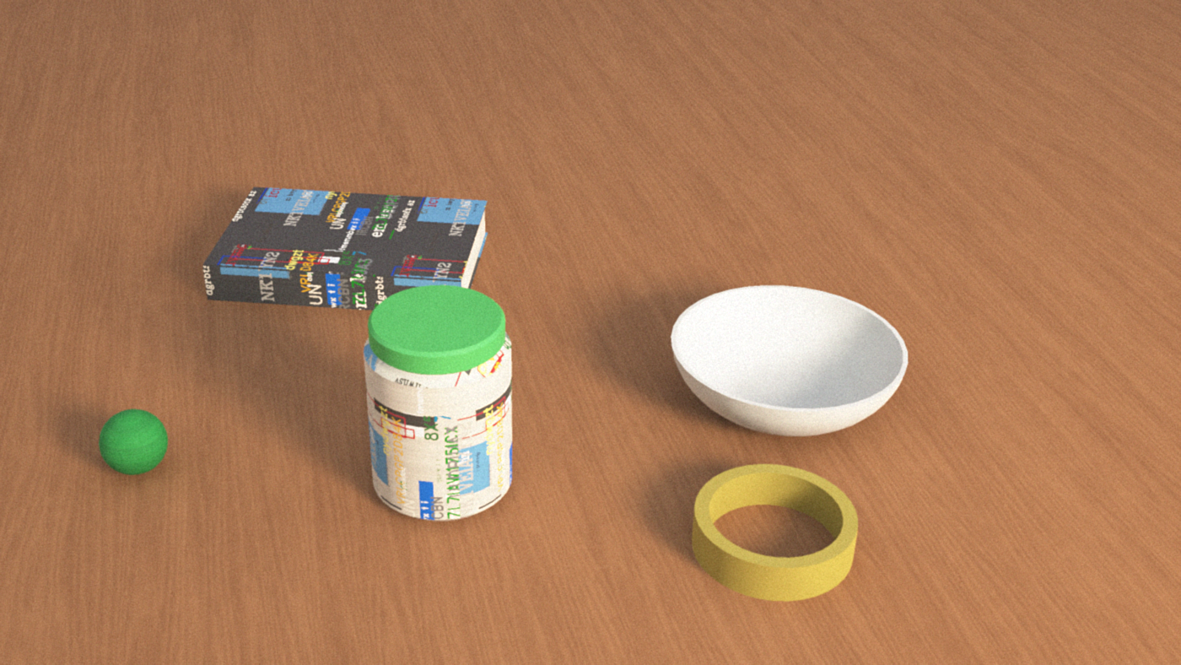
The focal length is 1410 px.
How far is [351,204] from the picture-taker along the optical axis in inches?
43.51

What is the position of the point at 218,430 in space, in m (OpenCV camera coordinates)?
(-0.237, 0.063, 0.896)

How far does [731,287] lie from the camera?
106.8cm

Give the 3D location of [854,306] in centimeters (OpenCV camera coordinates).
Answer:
(18.0, -1.8, 96.2)

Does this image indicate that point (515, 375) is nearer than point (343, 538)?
No

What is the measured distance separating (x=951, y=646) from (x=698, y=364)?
10.73 inches

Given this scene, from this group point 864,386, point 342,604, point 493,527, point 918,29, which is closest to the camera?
point 342,604

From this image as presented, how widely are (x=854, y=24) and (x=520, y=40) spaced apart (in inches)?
14.94

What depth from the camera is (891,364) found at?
0.924m

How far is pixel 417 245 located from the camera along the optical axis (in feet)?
3.448

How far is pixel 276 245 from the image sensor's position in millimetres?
1046

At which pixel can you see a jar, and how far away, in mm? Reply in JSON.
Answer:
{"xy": [439, 402], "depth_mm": 773}

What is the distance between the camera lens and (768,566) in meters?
0.762

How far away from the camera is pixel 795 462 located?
882mm

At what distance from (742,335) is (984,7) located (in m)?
0.845

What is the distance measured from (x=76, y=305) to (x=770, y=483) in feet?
1.729

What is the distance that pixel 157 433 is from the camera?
0.842 meters

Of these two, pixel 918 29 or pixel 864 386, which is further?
pixel 918 29
